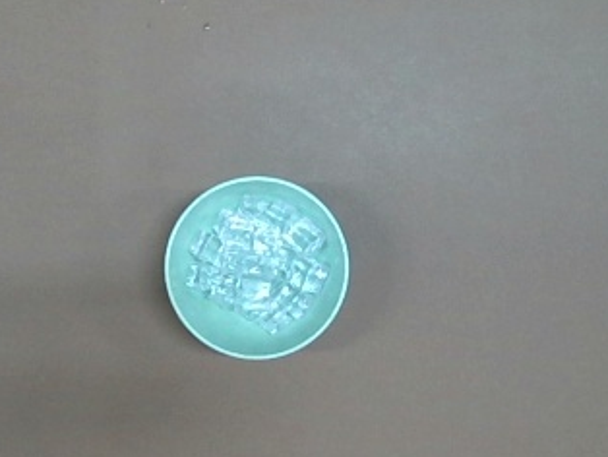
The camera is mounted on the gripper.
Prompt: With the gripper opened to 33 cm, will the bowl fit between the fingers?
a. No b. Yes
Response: b

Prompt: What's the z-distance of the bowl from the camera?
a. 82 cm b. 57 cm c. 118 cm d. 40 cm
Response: b

